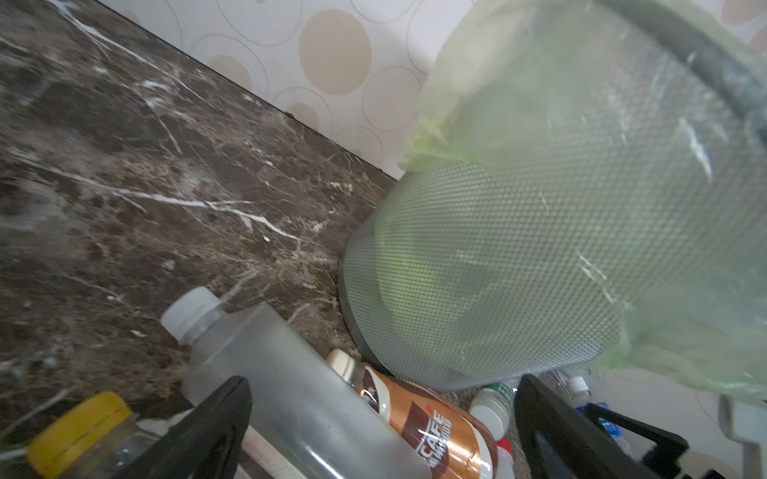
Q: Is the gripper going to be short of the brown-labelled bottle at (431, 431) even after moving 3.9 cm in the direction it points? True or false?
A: true
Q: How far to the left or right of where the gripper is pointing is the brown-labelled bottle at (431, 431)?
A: right 4.3 cm
